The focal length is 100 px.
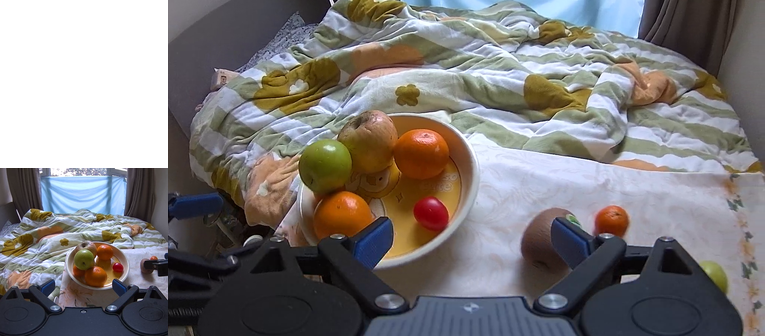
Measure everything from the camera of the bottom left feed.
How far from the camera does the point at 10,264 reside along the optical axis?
550mm

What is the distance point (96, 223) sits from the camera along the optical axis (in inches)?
39.89

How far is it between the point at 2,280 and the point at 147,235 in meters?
1.313

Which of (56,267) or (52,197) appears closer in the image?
(56,267)

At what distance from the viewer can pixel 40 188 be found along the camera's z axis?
1.019 m

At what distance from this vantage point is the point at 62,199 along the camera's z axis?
50.71 inches

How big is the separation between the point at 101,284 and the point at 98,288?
0.49 inches

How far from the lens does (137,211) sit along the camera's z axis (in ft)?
4.015

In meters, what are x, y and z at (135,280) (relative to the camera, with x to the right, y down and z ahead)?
(0.159, 0.086, 0.261)

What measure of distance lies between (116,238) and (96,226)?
0.324m

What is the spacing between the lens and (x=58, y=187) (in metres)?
1.166

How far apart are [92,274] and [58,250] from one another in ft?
1.574

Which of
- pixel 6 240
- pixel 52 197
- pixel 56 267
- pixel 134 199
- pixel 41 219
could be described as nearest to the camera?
pixel 56 267

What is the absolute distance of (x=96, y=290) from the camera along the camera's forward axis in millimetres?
243

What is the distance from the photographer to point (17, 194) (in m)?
0.956

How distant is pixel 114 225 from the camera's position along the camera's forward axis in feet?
3.093

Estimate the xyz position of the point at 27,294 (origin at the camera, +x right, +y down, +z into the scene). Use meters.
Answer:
(-0.060, 0.043, 0.081)

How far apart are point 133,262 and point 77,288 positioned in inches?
8.65

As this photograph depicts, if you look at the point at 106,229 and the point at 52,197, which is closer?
the point at 106,229

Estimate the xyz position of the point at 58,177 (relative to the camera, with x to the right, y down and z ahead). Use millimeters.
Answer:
(-371, -1087, 1054)

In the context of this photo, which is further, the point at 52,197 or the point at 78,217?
the point at 52,197

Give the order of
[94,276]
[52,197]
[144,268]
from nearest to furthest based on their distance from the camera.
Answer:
[94,276], [144,268], [52,197]

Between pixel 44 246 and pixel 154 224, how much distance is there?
4.777ft
